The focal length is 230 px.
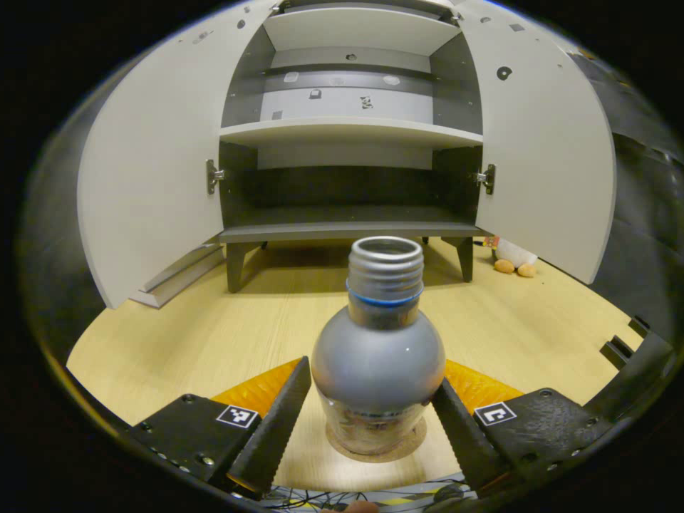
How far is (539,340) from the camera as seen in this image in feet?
0.74

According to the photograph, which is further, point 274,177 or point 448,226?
point 274,177

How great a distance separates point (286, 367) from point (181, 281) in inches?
16.67

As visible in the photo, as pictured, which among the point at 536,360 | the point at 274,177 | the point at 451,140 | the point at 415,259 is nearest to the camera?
the point at 415,259

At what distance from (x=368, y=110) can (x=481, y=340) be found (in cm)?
65.1

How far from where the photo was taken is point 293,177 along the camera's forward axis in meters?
0.54

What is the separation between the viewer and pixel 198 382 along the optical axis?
0.657 feet

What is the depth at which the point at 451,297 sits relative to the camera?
36.3 centimetres

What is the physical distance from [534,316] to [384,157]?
53.7cm

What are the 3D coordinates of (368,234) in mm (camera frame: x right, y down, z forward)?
(38, -37, 336)

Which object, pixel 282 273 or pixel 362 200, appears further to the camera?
pixel 362 200

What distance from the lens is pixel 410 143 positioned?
448 mm

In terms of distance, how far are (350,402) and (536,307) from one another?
1.394ft

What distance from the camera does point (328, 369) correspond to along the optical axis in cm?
8.3

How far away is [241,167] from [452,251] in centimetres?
56.3

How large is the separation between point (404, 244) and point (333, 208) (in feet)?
1.42

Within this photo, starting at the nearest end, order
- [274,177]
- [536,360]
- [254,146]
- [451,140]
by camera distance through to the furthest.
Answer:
[536,360] → [451,140] → [254,146] → [274,177]

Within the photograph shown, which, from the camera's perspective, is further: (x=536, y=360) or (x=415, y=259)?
(x=536, y=360)

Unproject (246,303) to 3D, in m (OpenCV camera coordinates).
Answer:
(-0.169, 0.092, 0.366)

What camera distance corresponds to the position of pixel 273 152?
511 mm

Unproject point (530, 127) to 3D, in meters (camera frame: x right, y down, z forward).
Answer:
(0.254, -0.211, 0.183)

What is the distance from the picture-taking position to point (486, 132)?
0.28 metres

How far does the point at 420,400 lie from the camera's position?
0.08 m
